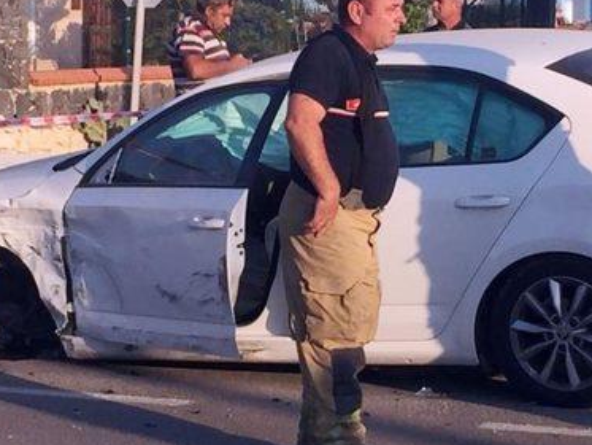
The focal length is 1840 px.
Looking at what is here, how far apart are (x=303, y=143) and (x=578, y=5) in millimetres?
47765

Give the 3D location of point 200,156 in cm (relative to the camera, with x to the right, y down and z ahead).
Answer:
(-41, -28, 787)

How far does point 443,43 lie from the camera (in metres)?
7.85

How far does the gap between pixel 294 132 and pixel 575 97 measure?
1687mm

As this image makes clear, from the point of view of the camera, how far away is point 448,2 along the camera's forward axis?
36.5 ft

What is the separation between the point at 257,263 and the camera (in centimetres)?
756

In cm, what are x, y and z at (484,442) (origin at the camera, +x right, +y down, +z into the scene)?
(72, 84, 706)

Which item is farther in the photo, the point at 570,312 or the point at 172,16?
the point at 172,16

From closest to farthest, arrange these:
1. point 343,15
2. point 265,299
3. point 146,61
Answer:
point 343,15 < point 265,299 < point 146,61

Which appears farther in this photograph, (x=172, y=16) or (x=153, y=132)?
(x=172, y=16)

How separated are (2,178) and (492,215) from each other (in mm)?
2354

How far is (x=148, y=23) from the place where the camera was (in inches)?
1092

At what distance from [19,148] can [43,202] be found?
12.1m

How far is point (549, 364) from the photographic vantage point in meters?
7.41

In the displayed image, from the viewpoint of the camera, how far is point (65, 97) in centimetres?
2211

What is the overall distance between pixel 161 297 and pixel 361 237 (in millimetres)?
1622

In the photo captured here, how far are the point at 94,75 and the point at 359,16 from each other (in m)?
16.7

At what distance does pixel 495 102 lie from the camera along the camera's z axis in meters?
7.54

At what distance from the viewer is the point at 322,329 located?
6403 mm

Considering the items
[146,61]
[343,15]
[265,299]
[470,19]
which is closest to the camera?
[343,15]

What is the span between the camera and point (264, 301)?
7.58 meters

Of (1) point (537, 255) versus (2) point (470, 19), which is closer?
(1) point (537, 255)

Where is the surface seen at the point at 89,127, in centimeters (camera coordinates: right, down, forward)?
(-206, -94, 1839)
